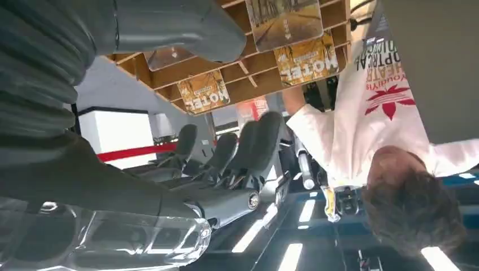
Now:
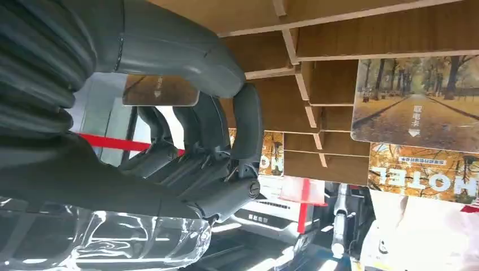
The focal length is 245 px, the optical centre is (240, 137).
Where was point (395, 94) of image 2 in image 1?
[271, 17]
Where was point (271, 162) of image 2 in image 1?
[219, 95]
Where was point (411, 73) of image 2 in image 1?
[275, 1]
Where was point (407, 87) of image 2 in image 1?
[276, 10]
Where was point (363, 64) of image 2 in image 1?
[248, 4]
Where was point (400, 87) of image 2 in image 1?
[272, 12]
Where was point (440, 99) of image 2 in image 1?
[293, 12]
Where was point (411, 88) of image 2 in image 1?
[278, 10]
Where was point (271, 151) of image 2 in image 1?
[216, 87]
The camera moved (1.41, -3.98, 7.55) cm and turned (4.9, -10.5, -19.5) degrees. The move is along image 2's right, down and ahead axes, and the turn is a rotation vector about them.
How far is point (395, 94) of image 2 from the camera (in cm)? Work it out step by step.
In image 1: (271, 17)
Lens distortion: small
With the camera's turn undone = (271, 17) rotated by (-4.9, 10.5, 19.5) degrees = (352, 61)
Parallax in x = 352 - 395 = -43 px
Pixels from centre = 352 - 240 = 112 px
Depth = (focal length · move right - pixels from centre · move ahead) / parallax = (245 · 1.41 - 112 · 7.55) / (-43) = (345.45 - 845.6) / (-43) = -500.15 / (-43) = 11.6 cm
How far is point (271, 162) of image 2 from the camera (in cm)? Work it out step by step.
In image 1: (219, 95)
Lens distortion: small
With the camera's turn undone = (219, 95) rotated by (-4.9, 10.5, 19.5) degrees = (275, 119)
Parallax in y = 119 - 162 = -43 px
Pixels from centre = 119 - 137 = -18 px
Depth = (focal length · move down - pixels from centre · move ahead) / parallax = (245 · (-3.98) - (-18) · 7.55) / (-43) = (-975.1 - (-135.9)) / (-43) = -839.2 / (-43) = 19.5 cm
